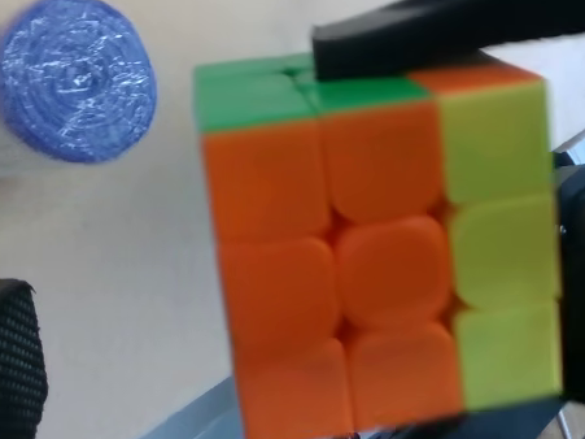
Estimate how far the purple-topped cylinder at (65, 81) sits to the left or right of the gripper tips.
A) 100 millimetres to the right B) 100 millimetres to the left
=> B)
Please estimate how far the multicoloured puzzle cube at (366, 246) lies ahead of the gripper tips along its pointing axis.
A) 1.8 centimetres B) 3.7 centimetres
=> A)
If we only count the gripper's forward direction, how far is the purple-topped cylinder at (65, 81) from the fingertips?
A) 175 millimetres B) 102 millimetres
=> A)
